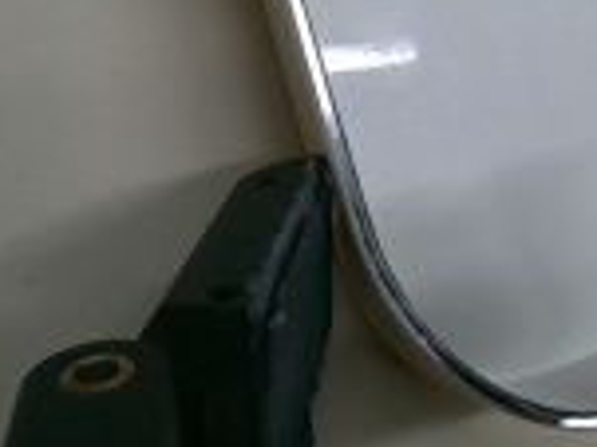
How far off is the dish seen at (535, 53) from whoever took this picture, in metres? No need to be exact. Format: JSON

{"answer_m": 0.15}

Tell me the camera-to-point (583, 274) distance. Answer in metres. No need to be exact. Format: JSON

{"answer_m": 0.14}

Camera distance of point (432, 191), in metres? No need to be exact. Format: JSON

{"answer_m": 0.13}

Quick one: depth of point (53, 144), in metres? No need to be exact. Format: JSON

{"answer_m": 0.11}

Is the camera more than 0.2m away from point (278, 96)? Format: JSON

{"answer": false}

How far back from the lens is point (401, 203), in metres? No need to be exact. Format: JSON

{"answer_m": 0.13}

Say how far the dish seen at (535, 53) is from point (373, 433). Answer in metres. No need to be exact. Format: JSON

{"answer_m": 0.08}

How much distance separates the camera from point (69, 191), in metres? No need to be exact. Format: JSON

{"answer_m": 0.11}

